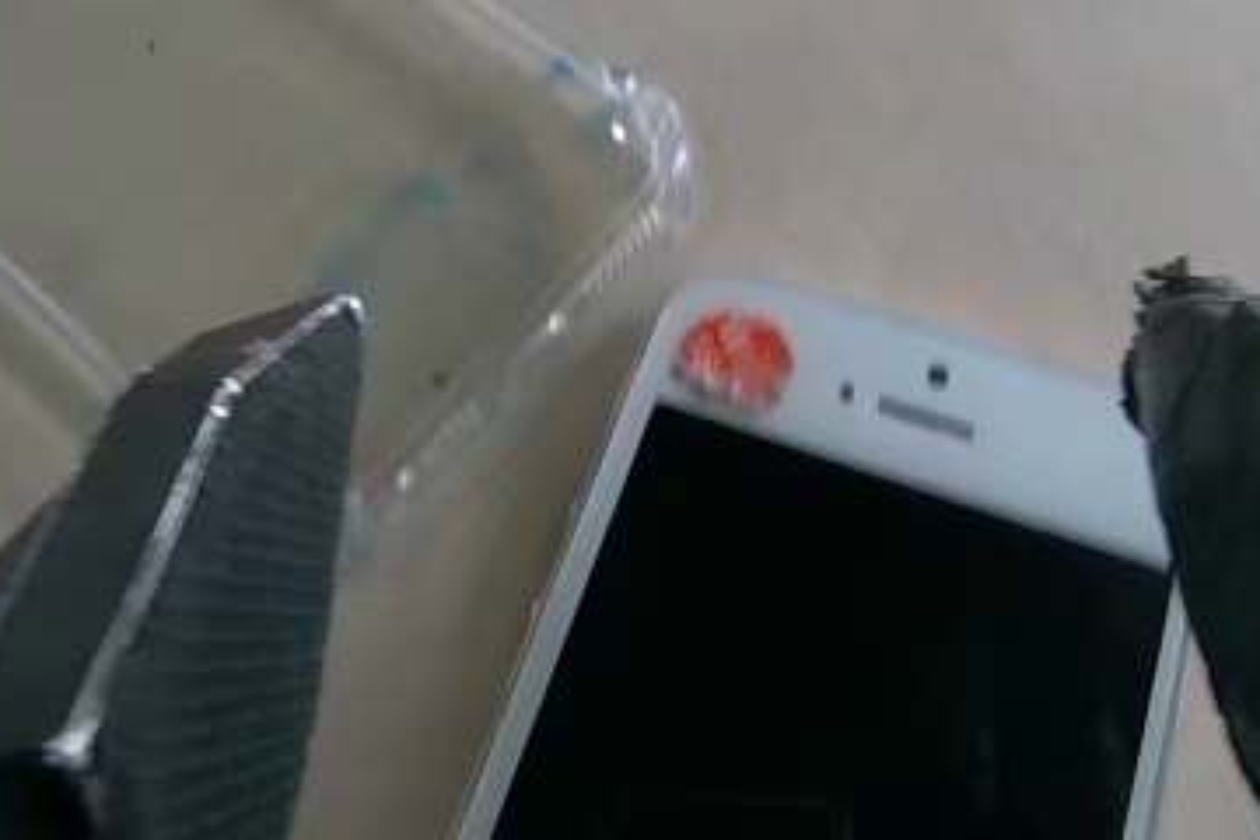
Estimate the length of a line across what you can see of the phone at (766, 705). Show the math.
Actual span ≈ 5.9 cm
Endpoints: (519, 663), (1164, 774)
Apparent span = √((1164 - 519)² + (774 - 663)²) = 654 px
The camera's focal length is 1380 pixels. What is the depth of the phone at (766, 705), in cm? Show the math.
Depth = focal length × actual span / apparent span = 1380 × 5.9 / 654 = 12.4 cm
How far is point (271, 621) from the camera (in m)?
0.078
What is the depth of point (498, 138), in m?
0.157
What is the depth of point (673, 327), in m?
0.141
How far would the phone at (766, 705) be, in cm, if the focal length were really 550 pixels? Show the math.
Depth = focal length × actual span / apparent span = 550 × 5.9 / 654 = 5.0 cm
